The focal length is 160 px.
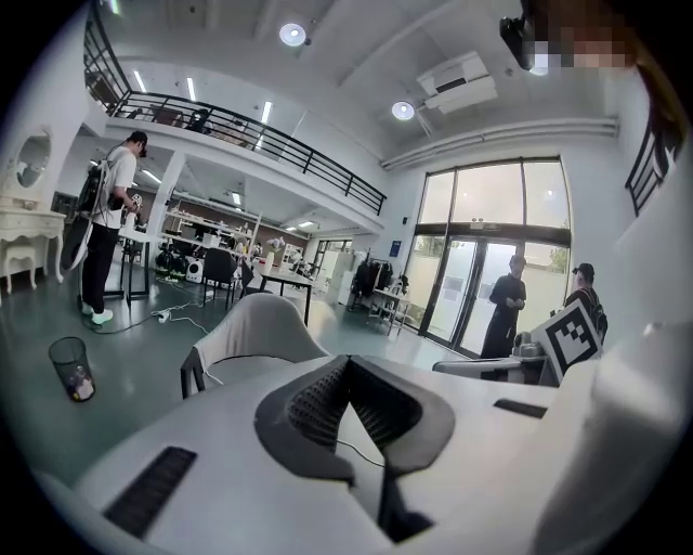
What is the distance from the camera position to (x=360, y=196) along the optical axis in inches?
177.30

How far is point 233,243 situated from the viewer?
329.6cm

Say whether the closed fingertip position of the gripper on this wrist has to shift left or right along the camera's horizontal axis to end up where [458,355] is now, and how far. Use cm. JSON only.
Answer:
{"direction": "right", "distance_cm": 217.5}

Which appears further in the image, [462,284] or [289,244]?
[289,244]

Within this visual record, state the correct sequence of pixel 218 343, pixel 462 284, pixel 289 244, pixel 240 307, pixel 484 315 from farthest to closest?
1. pixel 289 244
2. pixel 462 284
3. pixel 484 315
4. pixel 240 307
5. pixel 218 343

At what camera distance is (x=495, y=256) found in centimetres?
256.0

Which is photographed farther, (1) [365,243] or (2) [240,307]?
(1) [365,243]

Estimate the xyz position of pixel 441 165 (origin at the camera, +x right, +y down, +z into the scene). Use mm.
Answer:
(2568, -3042, 3569)

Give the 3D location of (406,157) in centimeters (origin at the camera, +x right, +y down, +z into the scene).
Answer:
(175.2, -350.1, 400.9)

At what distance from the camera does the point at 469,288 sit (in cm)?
285.4

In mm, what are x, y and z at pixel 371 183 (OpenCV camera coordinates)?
(779, -2894, 4630)

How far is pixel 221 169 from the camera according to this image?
117.24 inches

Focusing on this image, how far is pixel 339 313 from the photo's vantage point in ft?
12.301

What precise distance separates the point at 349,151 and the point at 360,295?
13.588 ft

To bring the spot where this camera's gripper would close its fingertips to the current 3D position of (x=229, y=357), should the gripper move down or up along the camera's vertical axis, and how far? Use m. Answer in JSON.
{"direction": "down", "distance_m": 0.255}

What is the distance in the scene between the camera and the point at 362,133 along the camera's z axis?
13.025 ft

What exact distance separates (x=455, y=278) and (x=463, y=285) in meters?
0.256

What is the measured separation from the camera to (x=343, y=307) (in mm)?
4496

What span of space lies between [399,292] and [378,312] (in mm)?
731

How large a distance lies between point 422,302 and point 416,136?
494.1cm

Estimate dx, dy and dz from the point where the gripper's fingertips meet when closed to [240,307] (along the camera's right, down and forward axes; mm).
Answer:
(-425, 66, 463)

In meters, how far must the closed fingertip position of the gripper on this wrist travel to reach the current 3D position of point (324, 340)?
2.161

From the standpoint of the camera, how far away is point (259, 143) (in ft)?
9.445

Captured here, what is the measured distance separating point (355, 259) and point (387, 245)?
3.537ft

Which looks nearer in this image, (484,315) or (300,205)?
(484,315)

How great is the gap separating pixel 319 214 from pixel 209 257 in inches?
148.97

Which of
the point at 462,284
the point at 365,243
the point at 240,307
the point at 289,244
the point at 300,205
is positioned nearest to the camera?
the point at 240,307
